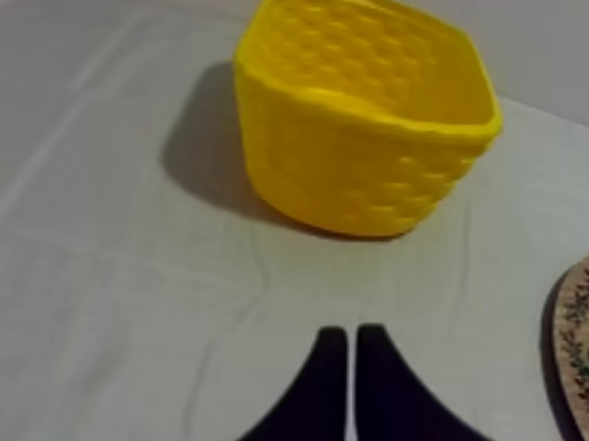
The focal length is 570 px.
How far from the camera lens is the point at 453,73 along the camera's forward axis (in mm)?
495

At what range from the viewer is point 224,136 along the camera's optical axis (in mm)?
506

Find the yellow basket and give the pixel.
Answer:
(350, 171)

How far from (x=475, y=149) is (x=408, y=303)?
0.119 metres

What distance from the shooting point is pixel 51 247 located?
37.1cm

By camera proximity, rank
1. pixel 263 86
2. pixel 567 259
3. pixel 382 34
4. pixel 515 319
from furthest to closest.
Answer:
1. pixel 382 34
2. pixel 567 259
3. pixel 515 319
4. pixel 263 86

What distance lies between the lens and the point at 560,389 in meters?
0.355

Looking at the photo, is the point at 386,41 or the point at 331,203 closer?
the point at 331,203

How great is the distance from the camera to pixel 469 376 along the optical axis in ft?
1.161

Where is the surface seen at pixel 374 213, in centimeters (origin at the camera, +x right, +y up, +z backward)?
(5.8, 0.5, -40.6)

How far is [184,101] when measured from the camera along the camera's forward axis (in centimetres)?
54.1

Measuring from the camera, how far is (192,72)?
58.2cm

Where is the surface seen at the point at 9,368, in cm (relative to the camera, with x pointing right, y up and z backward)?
(-16.8, -8.4, -29.3)

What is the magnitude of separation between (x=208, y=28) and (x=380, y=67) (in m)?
0.237

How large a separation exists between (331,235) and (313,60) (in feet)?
0.677

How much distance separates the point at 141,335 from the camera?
33.2 cm

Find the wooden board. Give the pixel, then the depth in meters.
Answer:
(578, 389), 0.344 meters

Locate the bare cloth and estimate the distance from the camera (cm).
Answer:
(73, 257), 36.8 cm

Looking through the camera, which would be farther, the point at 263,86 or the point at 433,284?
the point at 433,284

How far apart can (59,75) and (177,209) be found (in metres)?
0.235
